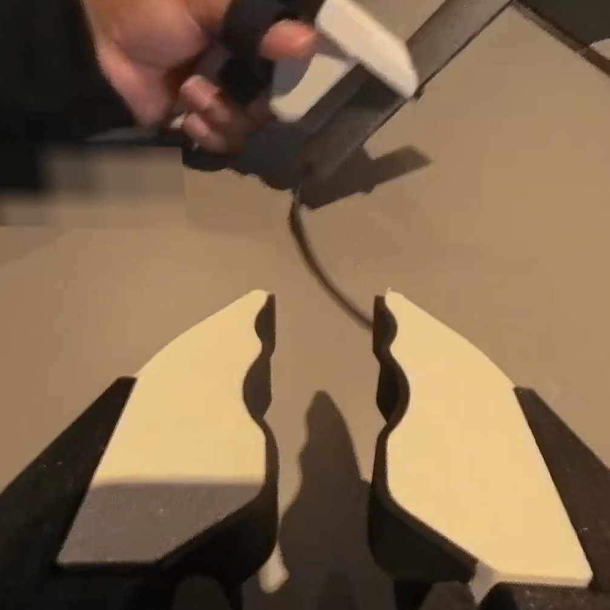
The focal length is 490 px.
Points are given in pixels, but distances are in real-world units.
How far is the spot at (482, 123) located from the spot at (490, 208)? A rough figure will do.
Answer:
9 centimetres
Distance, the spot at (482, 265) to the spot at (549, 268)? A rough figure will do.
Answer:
4 centimetres
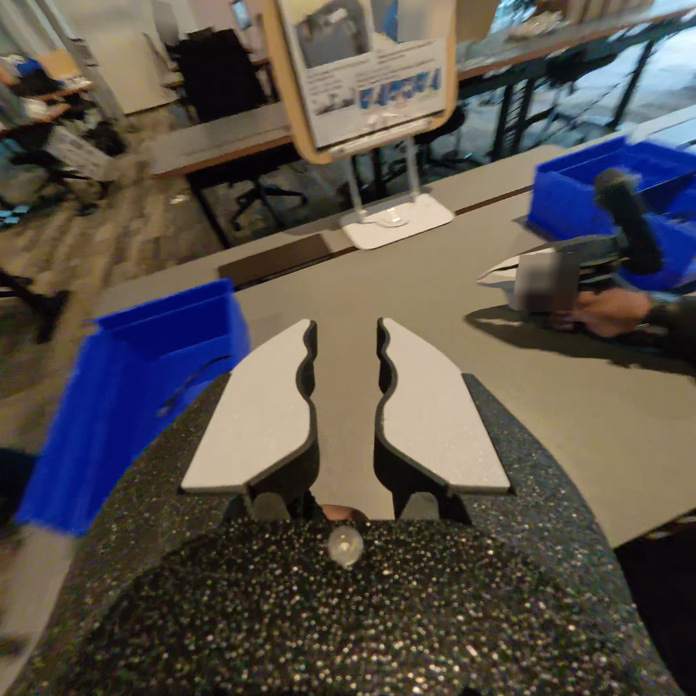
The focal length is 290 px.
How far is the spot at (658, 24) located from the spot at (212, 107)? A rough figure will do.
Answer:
315 centimetres
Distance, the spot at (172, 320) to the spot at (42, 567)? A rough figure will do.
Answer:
34 centimetres
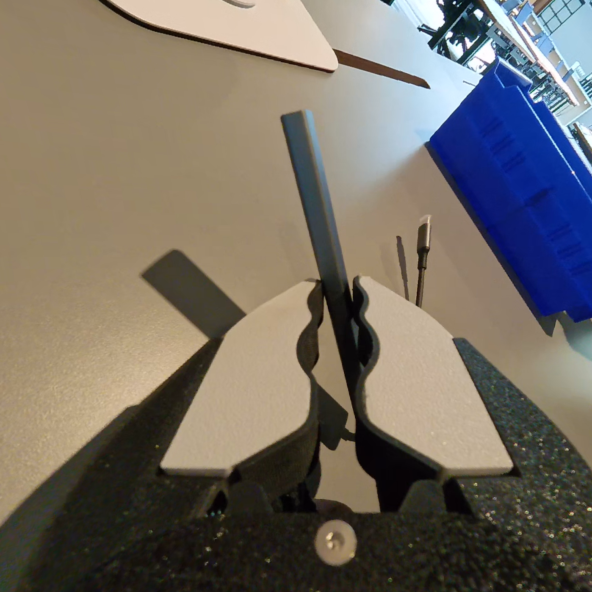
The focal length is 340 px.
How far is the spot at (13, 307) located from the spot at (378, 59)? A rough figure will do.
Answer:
47 centimetres
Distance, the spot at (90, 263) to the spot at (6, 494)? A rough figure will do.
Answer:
8 centimetres
